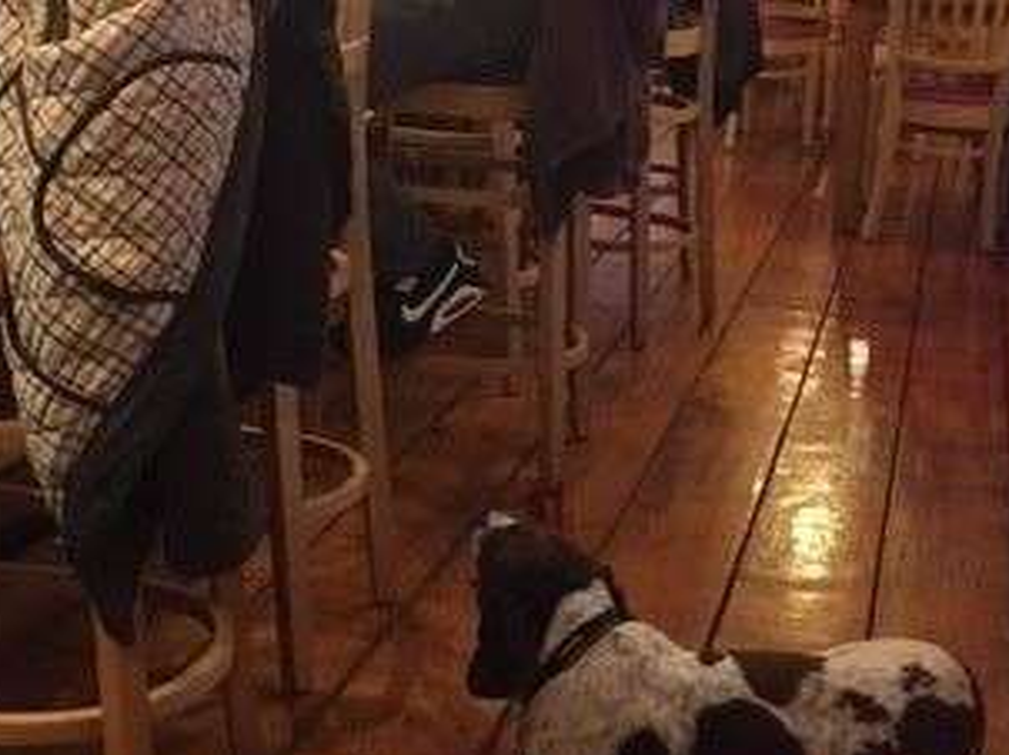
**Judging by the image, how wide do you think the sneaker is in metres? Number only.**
0.09

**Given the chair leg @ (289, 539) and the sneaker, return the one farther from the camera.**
sneaker

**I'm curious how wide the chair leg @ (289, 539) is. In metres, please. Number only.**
0.04

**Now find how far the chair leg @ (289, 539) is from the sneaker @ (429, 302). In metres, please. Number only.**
0.74

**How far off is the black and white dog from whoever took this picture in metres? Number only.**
3.44

